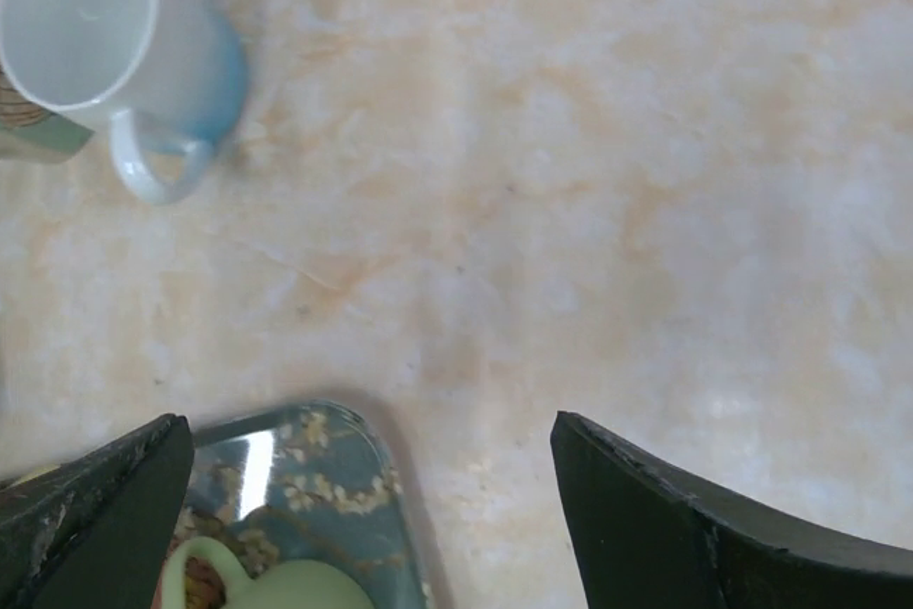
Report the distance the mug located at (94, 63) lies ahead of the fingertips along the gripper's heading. Still 9.3 inches.
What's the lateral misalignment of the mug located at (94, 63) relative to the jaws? 5.9 inches to the left, roughly.
